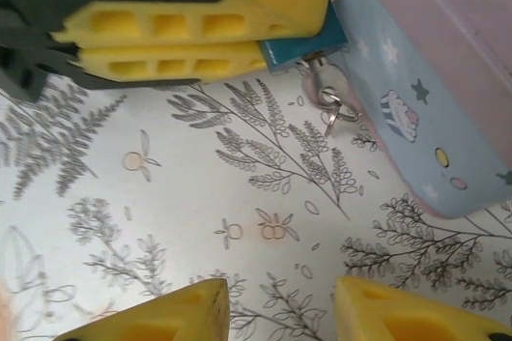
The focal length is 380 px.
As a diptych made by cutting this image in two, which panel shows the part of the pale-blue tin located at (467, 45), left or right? right
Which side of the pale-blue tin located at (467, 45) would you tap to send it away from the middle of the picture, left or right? left
